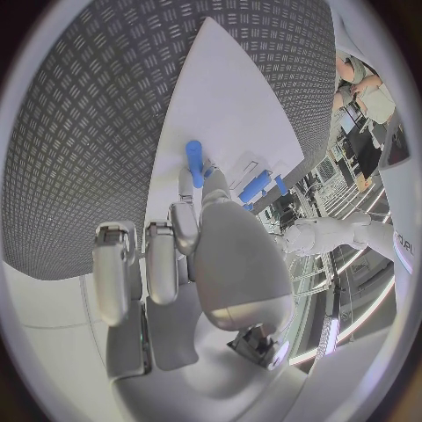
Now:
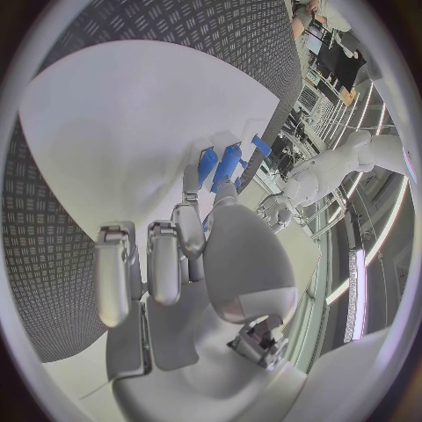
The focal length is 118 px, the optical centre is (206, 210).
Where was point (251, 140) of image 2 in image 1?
[275, 177]
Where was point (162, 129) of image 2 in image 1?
[241, 129]
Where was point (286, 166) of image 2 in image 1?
[287, 221]
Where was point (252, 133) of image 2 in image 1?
[278, 172]
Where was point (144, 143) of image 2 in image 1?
[229, 129]
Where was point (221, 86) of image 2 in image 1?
[277, 127]
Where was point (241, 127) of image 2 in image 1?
[273, 162]
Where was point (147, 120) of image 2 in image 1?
[239, 117]
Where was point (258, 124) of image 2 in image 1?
[283, 167]
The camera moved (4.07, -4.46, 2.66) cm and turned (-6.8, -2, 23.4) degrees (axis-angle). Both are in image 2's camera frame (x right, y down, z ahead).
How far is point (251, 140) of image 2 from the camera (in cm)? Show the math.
In image 1: (275, 177)
Lens distortion: too large to triangulate
Depth by eye ≈ 22.9 cm
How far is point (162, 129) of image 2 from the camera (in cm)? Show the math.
In image 1: (241, 129)
Lens distortion: too large to triangulate
Depth by eye ≈ 7.6 cm
